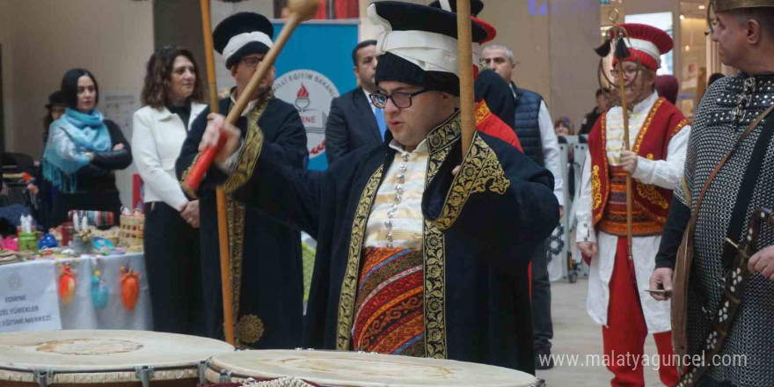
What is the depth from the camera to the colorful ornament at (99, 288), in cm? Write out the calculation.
Opposite edges: (97, 269), (101, 308)
True span parallel to the image plane ≈ 21.1 cm
Apparent span = √((101 − 97)² + (308 − 269)²) = 39 px
Focal length ≈ 1090 px
Depth = focal length × true span / apparent span = 1090 × 21.1 / 39 = 589.7 cm
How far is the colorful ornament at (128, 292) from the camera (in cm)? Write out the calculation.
Opposite edges: (129, 267), (129, 311)
True span parallel to the image plane ≈ 24.3 cm
Apparent span = 311 − 267 = 44 px
Depth = focal length × true span / apparent span = 1090 × 24.3 / 44 = 602.0 cm
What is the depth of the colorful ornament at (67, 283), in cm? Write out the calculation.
Opposite edges: (67, 262), (67, 304)
True span parallel to the image plane ≈ 22.1 cm
Apparent span = 304 − 262 = 42 px
Depth = focal length × true span / apparent span = 1090 × 22.1 / 42 = 573.5 cm
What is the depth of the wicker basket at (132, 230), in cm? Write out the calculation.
Opposite edges: (131, 214), (131, 248)
True span parallel to the image plane ≈ 19.6 cm
Apparent span = 248 − 214 = 34 px
Depth = focal length × true span / apparent span = 1090 × 19.6 / 34 = 628.4 cm
